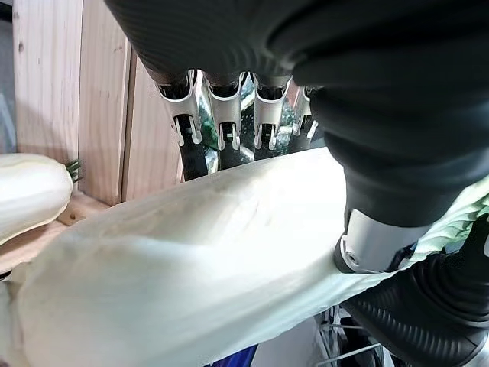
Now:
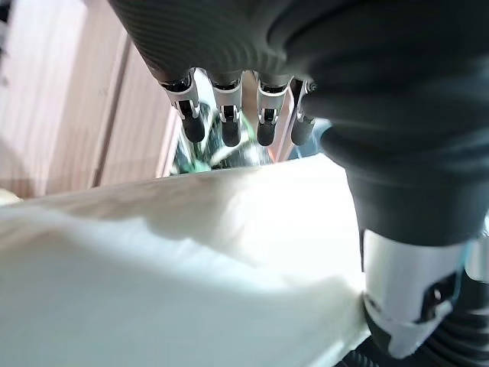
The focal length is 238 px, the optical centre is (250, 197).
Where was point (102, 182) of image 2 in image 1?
[128, 142]
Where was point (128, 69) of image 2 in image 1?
hidden
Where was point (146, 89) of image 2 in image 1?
hidden
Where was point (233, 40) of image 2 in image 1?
on the gripper
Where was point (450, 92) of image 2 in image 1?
on the gripper
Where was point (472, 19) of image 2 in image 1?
on the gripper
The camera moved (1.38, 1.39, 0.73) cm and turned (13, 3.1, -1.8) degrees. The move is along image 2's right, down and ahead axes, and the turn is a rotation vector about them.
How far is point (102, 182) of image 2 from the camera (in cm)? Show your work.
In image 1: (128, 142)
Lens distortion: small
With the camera's turn undone = (128, 142) rotated by (-13, -3.1, 1.8) degrees = (116, 192)
Shift in x = 116 − 102 = 14 px
Pixels from centre = 116 − 250 = -134 px
Depth = (focal length × move right − pixels from centre × move ahead) ÷ shift = (238 × 1.38 − (-134) × 0.73) ÷ 14 = (328.44 − (-97.82)) ÷ 14 = 426.26 ÷ 14 = 30.4 cm
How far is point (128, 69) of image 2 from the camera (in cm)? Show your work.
In image 1: hidden, so can't triangulate
Depth by eye ≈ 28.9 cm
